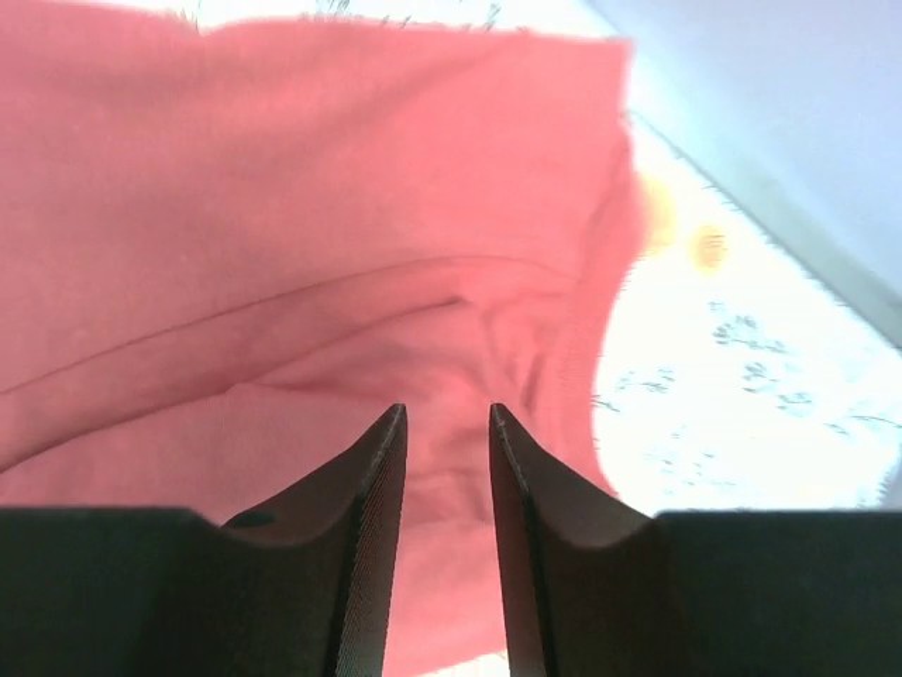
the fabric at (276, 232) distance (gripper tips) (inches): 3.7
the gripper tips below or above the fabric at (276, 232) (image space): below
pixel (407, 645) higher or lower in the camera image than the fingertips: lower
